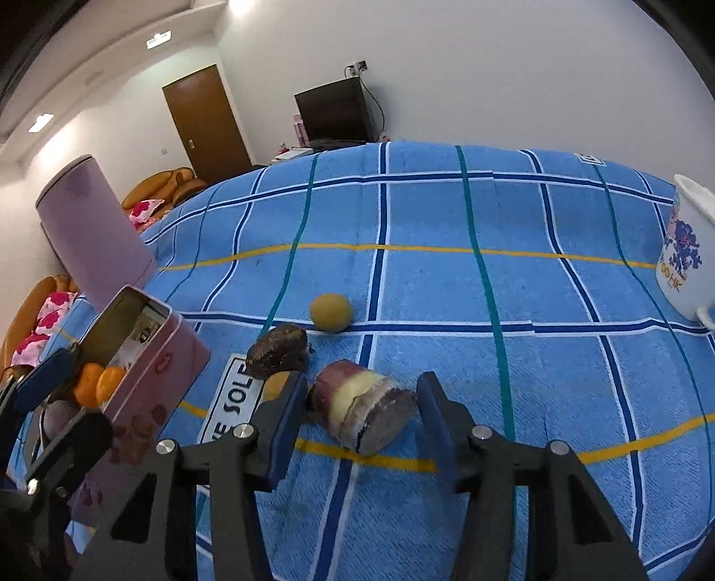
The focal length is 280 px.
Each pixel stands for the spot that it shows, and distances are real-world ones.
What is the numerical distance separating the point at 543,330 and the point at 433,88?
142.5 cm

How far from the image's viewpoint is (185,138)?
2.763m

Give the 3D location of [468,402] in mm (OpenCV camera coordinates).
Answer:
(53, 47, 124)

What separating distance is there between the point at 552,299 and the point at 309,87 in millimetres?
2360

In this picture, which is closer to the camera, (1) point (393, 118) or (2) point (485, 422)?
(2) point (485, 422)

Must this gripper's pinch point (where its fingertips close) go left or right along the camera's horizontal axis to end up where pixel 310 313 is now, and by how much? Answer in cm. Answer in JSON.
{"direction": "left", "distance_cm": 3.4}

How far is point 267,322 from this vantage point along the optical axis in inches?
7.67

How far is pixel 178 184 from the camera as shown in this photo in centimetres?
268.7

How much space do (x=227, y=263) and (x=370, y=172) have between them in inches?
6.93

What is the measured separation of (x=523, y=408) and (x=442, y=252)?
13.2cm

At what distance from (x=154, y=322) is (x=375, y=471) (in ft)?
0.830

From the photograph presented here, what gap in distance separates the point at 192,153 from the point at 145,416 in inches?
170.13

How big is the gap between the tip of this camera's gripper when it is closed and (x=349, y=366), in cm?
1.5

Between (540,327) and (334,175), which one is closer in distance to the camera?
(540,327)

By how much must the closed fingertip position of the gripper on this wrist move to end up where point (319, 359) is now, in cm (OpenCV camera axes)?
(-2.7, -0.6, 3.4)

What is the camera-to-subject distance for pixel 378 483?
0.349ft

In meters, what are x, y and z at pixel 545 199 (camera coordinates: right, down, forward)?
(0.165, -0.097, 0.191)

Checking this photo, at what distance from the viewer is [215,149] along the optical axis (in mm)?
3155

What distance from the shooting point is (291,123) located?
2.169 meters

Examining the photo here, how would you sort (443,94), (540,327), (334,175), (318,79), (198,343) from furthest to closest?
(318,79) > (443,94) > (334,175) > (198,343) > (540,327)

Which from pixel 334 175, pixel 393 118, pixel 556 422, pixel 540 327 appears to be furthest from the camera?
pixel 393 118

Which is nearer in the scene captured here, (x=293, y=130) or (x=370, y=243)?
(x=370, y=243)

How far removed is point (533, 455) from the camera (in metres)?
0.064

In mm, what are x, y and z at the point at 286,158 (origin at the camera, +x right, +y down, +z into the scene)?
(-590, -1178, 1880)

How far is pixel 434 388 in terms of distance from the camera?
0.335 ft

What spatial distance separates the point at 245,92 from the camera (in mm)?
2413

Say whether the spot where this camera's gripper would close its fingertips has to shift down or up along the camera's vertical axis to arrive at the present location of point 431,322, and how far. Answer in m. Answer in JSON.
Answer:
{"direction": "up", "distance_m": 0.028}
